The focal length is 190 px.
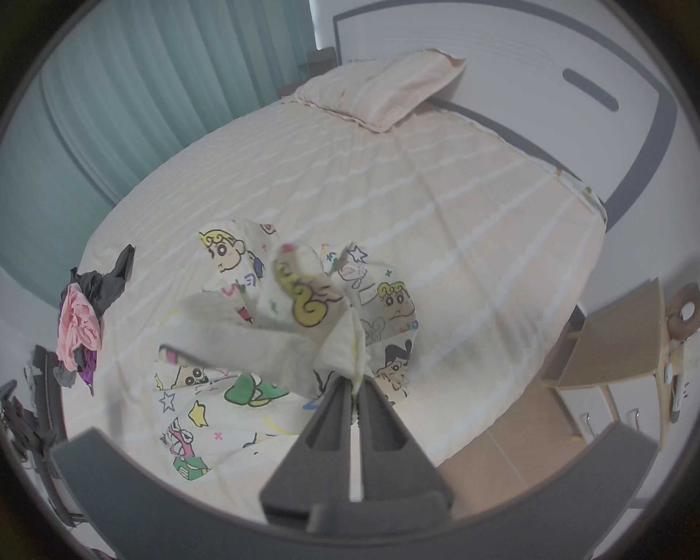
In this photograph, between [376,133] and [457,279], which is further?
[376,133]

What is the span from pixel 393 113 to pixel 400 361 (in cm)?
58.0

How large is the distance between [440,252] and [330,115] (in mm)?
589

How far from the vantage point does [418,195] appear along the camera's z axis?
0.897 ft

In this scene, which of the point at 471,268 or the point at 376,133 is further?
the point at 376,133

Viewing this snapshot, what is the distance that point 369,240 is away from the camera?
24.3 cm

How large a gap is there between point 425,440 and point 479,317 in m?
0.14

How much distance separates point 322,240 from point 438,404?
0.765 feet

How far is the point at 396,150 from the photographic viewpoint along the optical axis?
0.34 m

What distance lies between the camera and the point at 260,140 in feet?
1.52

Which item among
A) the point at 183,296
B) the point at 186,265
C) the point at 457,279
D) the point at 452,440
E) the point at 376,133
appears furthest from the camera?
the point at 376,133

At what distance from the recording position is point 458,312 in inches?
7.47

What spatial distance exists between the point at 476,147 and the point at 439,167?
18.0 cm

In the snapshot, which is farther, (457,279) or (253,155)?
(253,155)

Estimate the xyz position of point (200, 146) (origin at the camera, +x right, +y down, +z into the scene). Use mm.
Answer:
(-693, -624, 612)

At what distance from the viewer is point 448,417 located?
0.474ft

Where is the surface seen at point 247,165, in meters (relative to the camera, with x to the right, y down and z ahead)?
(-0.255, -0.287, 0.390)

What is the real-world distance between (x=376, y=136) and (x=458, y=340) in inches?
17.98

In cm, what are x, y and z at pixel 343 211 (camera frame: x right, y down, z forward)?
(-0.9, -10.3, 27.1)

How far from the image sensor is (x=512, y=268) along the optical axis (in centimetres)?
20.5

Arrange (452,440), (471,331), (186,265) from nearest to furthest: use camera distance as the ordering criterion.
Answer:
(452,440) < (471,331) < (186,265)

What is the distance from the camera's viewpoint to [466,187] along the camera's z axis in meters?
0.28

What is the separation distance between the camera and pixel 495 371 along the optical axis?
156mm
